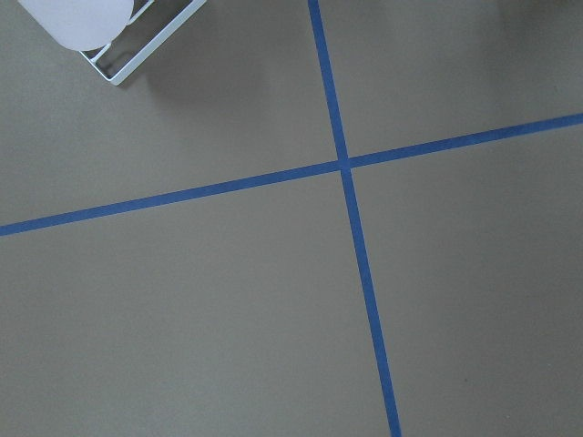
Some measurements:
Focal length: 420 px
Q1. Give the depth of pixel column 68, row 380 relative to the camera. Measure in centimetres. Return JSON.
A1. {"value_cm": 42.7}

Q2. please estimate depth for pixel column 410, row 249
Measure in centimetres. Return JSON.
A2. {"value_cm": 40.5}

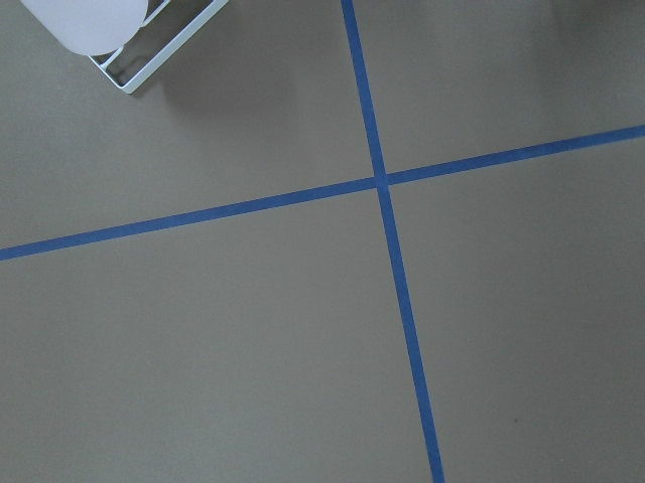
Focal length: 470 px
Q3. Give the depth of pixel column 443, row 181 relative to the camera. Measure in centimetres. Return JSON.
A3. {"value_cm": 40.6}

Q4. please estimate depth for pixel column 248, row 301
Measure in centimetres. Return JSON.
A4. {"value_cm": 41.7}

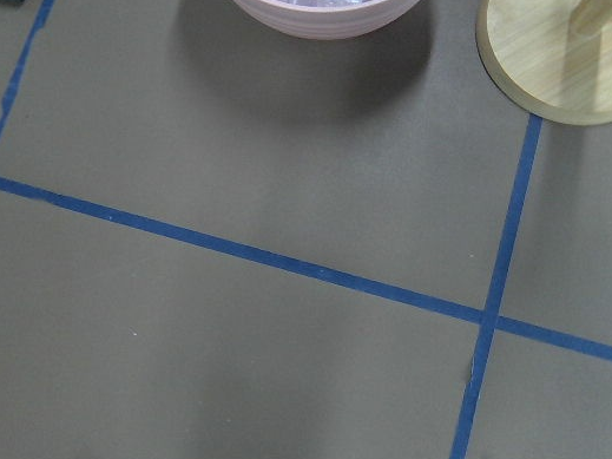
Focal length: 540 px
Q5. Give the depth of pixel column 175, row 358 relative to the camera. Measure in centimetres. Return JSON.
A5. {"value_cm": 39.2}

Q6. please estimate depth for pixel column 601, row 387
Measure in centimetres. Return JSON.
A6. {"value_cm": 38.1}

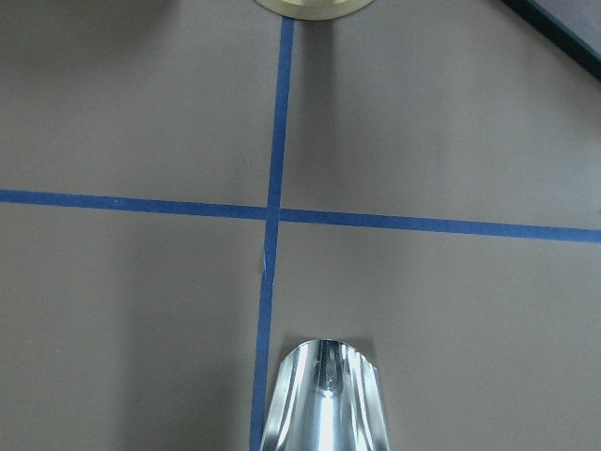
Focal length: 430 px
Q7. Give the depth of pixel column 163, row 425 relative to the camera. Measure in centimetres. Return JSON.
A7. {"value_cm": 33.9}

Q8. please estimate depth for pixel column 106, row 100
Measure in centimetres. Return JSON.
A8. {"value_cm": 34.8}

